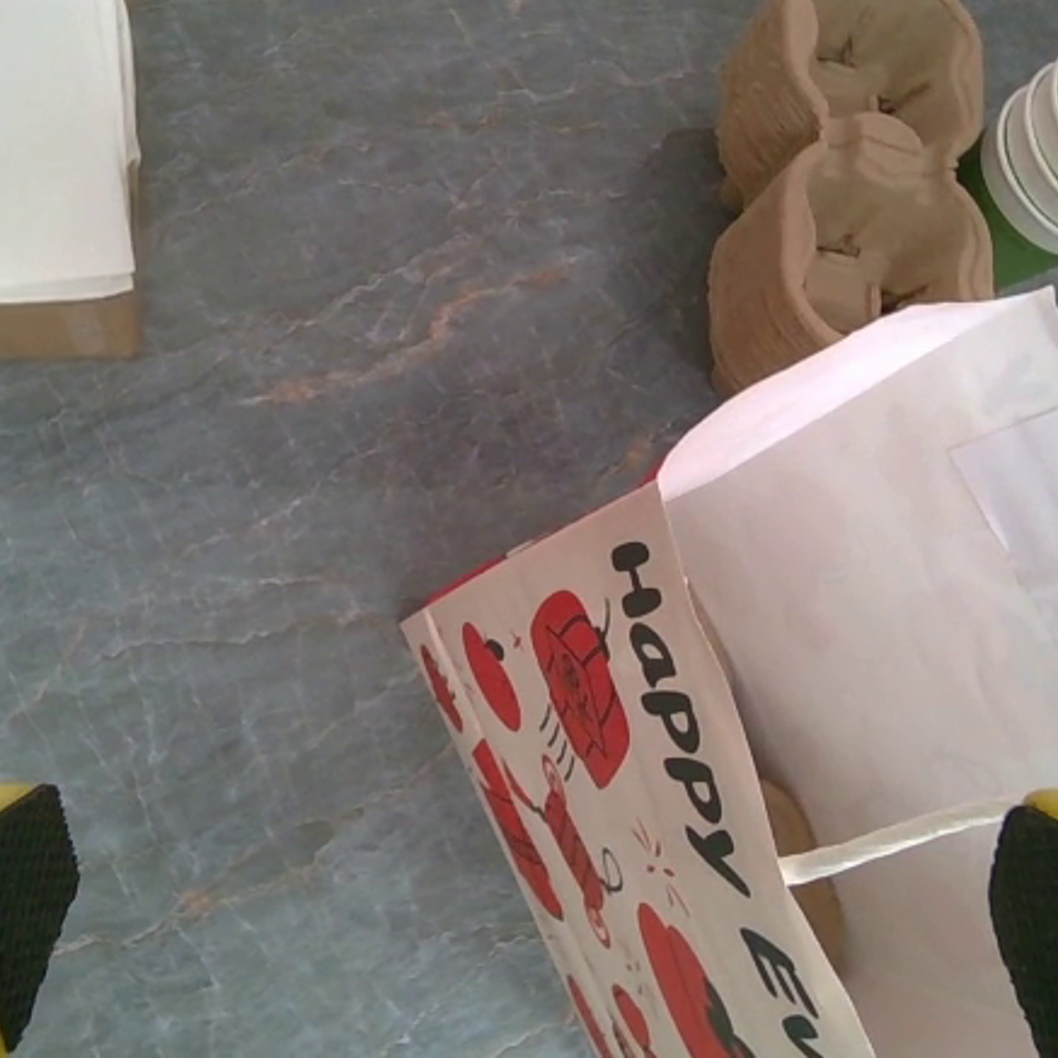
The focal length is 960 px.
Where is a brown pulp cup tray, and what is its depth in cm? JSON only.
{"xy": [858, 30], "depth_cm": 46.4}
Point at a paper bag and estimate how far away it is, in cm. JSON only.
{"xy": [916, 531], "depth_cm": 27.4}
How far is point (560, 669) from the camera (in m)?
0.239
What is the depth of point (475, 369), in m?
0.450
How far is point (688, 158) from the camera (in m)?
0.521
